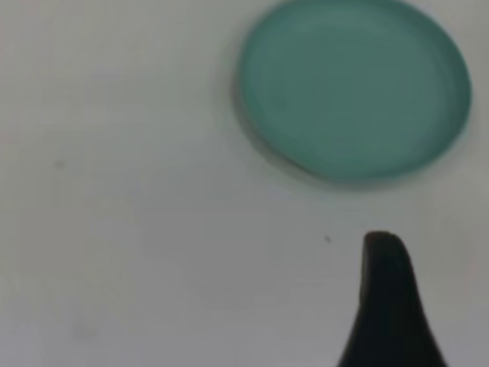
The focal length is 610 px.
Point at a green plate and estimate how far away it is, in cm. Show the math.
Location: (354, 86)
Edges: (239, 85), (470, 85)
Apparent span = 470 − 239 = 231 px
Real span ≈ 19.6 cm
Distance = focal length × real span ÷ apparent span = 610 × 19.6 ÷ 231 = 51.8 cm
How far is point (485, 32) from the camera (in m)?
0.568
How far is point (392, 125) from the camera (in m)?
0.507
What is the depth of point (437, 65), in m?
0.536
